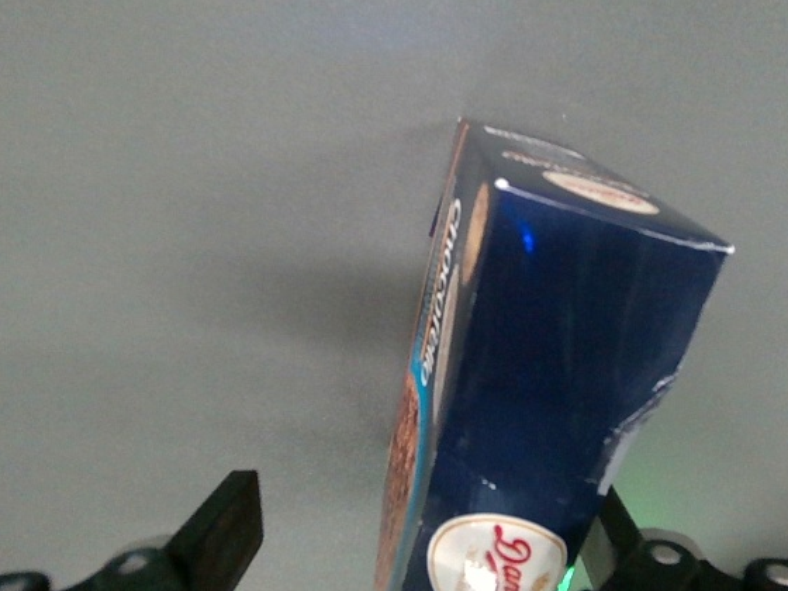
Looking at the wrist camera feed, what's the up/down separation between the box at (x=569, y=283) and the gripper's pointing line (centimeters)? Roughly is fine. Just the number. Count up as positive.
+6
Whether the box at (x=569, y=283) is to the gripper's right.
Yes.
